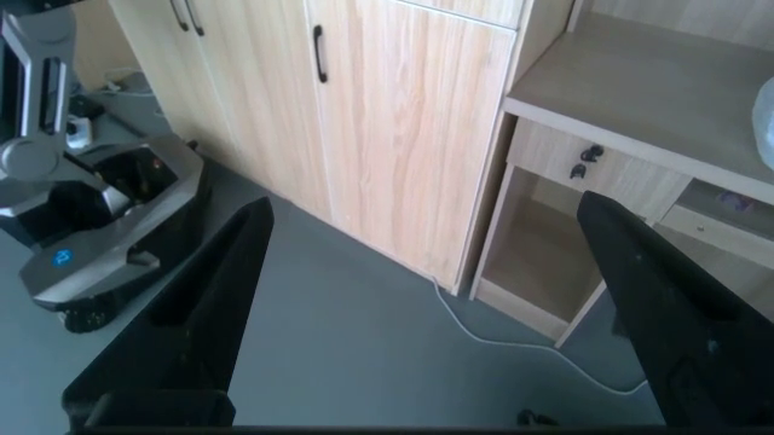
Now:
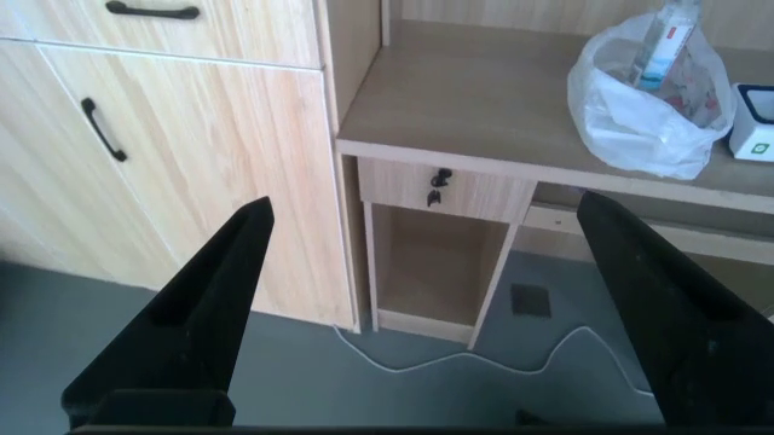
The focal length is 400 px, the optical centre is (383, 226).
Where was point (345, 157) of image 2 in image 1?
[507, 116]
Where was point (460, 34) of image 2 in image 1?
[647, 34]
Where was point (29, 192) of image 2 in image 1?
[244, 96]
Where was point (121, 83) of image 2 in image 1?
[348, 17]
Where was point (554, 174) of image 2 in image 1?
[713, 173]
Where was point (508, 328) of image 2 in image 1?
[603, 341]
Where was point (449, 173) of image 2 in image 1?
[601, 151]
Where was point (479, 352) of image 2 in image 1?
[565, 353]
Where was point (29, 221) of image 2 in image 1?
[233, 121]
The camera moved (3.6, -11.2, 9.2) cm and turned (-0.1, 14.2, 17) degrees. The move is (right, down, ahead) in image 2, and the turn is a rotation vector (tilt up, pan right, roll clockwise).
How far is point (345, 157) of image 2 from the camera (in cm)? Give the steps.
Match in image 1: (507, 116)
Lens distortion: small
With the camera's turn undone = (507, 116) rotated by (0.1, -14.2, -17) degrees = (370, 103)
Parallax in y = 103 - 157 = -54 px
Pixels from centre = 103 - 226 = -123 px
Depth = (focal length * move down - pixels from centre * move ahead) / parallax = (400 * (-11.2) - (-123) * 9.2) / (-54) = (-4480 - (-1131.6)) / (-54) = -3348.4 / (-54) = 62.0 cm
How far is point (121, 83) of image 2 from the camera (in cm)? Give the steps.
Match in image 1: (348, 17)
Lens distortion: small
With the camera's turn undone = (348, 17) rotated by (0.1, -14.2, -17) degrees = (179, 37)
Parallax in x = 179 - 121 = 58 px
Pixels from centre = 179 - 383 = -204 px
Depth = (focal length * move right - pixels from centre * move ahead) / parallax = (400 * 3.6 - (-204) * 9.2) / 58 = (1440 - (-1876.8)) / 58 = 3316.8 / 58 = 57.2 cm
